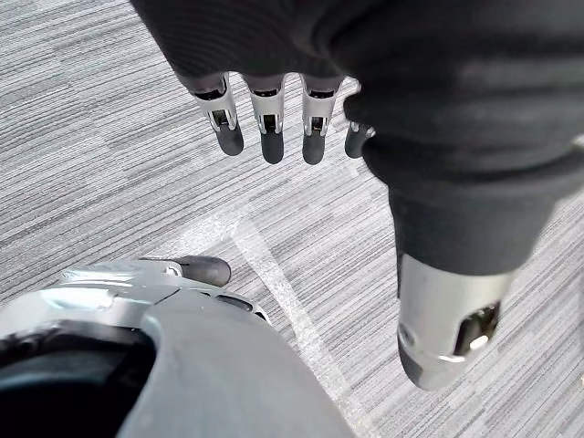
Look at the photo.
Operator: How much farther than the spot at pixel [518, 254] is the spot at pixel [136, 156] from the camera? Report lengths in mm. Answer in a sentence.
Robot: With the spot at pixel [518, 254] set to zero depth, the spot at pixel [136, 156] sits at 498 mm.
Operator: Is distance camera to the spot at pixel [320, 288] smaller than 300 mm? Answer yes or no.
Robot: No.
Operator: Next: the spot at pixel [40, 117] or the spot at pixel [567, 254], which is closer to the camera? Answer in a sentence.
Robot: Measured from the camera, the closer of the spot at pixel [40, 117] and the spot at pixel [567, 254] is the spot at pixel [40, 117].
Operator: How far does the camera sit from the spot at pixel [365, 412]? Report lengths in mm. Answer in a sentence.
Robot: From the look of it, the spot at pixel [365, 412] is 625 mm from the camera.
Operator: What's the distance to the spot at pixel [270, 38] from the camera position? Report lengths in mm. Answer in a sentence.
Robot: The spot at pixel [270, 38] lies at roughly 72 mm from the camera.
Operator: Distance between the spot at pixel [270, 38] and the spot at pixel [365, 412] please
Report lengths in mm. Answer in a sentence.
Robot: The segment joining the spot at pixel [270, 38] and the spot at pixel [365, 412] has a length of 741 mm.
